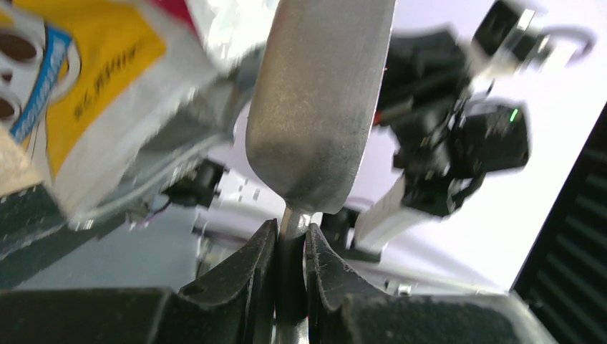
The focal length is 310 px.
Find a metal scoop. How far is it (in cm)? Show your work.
Position in the image: (317, 89)
Edges: (246, 149), (355, 176)
Size in pixels = √((355 − 246)² + (176 − 149)²) = 112 px
True size ≈ 4.2 cm
Distance = focal length × true size ÷ size in pixels = 310 × 4.2 ÷ 112 = 11.6 cm
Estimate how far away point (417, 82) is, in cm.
25.4
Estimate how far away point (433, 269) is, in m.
0.89
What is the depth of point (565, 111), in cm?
75.4
